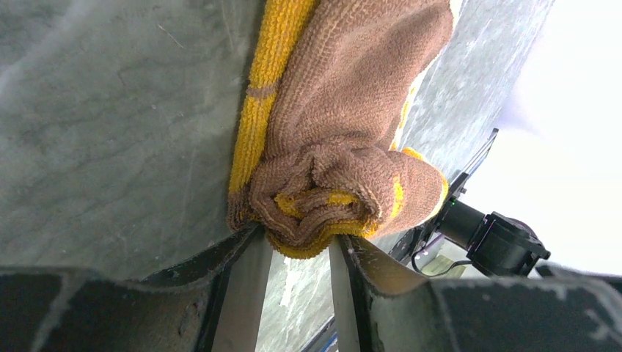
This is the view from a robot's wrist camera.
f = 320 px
Quick one: depth of the spot at (273,255) in cm? Round it. Answer: 18
What's the distance to the spot at (364,248) from the camera position in cm? Round it. Answer: 10
The spot at (493,131) is how far from the spot at (364,248) in cm? Round it. Answer: 70
What is the direct line distance between the spot at (430,221) and the spot at (144,22) in cm? Round it. Answer: 47
Where along the depth axis is the spot at (430,221), counting from the camera in cm? Round it. Answer: 47
Determine whether the spot at (584,162) or the spot at (309,159) is closer to the camera. Answer: spot at (309,159)
If I'm looking through this camera, how far away is the spot at (493,131) in cm? Round it. Answer: 67
